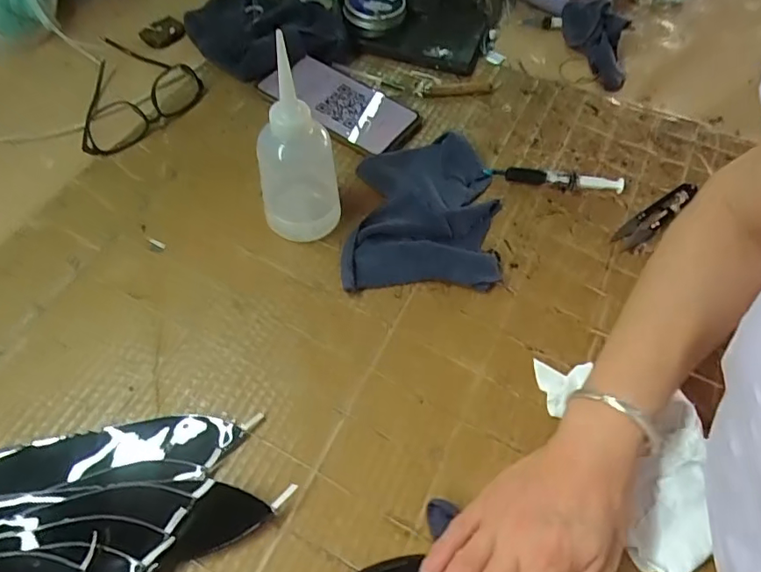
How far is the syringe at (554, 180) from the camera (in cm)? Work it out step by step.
Edges: (484, 172), (625, 185)
True size across the view ~ 13.1 cm
Size in pixels = sqrt((625 - 484)**2 + (185 - 172)**2) = 142 px
Focal length ~ 540 px
Distance from the camera = focal length * true size / size in pixels = 540 * 13.1 / 142 = 49.8 cm
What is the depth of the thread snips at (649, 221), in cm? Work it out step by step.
Edges: (623, 247), (697, 186)
True size across the view ~ 8.8 cm
Size in pixels = sqrt((697 - 623)**2 + (247 - 186)**2) = 96 px
Distance from the camera = focal length * true size / size in pixels = 540 * 8.8 / 96 = 49.5 cm
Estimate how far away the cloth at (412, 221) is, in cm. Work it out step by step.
Edges: (341, 255), (499, 255)
True size across the view ~ 13.8 cm
Size in pixels = 499 - 341 = 158 px
Distance from the camera = focal length * true size / size in pixels = 540 * 13.8 / 158 = 47.2 cm
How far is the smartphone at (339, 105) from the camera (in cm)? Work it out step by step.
Edges: (271, 73), (402, 147)
True size across the view ~ 15.0 cm
Size in pixels = sqrt((402 - 271)**2 + (147 - 73)**2) = 150 px
Distance from the camera = focal length * true size / size in pixels = 540 * 15.0 / 150 = 54.0 cm
